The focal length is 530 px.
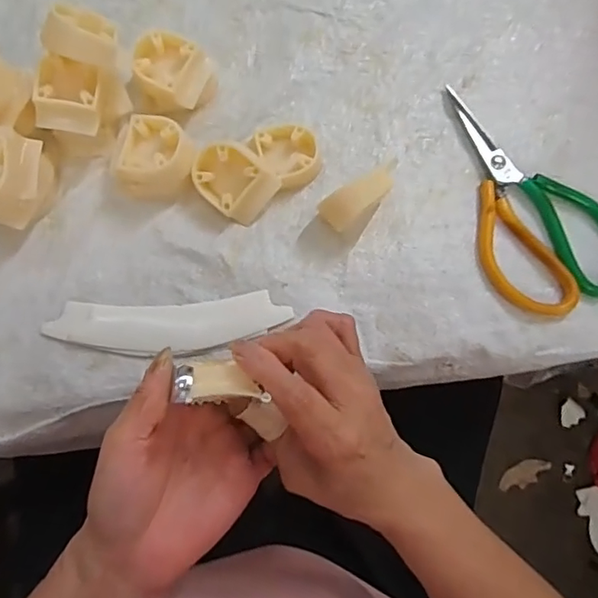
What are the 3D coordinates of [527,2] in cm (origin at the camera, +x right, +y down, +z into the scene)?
(19.8, -25.9, 46.2)

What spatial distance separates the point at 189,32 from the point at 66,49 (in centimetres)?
12.5

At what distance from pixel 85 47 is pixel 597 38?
16.41 inches

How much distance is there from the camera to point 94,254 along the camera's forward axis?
386 mm

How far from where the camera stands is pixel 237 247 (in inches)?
15.51

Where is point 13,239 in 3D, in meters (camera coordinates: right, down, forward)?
(-0.219, -0.045, 0.381)

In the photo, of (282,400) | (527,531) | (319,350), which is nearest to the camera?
(282,400)

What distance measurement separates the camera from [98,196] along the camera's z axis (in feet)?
1.291

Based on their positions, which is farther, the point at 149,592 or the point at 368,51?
the point at 368,51

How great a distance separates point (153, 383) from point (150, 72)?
258 millimetres

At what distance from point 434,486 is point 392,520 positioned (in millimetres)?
36

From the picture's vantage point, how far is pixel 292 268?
15.50 inches

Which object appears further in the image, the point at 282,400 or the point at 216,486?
the point at 216,486

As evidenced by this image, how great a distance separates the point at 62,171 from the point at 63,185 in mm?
12

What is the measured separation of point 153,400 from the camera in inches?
10.28

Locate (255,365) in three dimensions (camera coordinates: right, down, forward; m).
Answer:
(-0.022, 0.032, 0.258)

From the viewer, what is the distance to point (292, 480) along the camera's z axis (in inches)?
11.61

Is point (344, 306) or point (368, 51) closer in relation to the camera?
point (344, 306)

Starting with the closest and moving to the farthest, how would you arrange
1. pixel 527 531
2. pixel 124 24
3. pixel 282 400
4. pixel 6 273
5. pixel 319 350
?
pixel 282 400, pixel 319 350, pixel 6 273, pixel 124 24, pixel 527 531

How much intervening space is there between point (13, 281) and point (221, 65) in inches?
9.55

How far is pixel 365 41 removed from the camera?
0.441 meters

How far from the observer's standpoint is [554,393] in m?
1.109

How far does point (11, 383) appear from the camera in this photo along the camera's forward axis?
357 millimetres
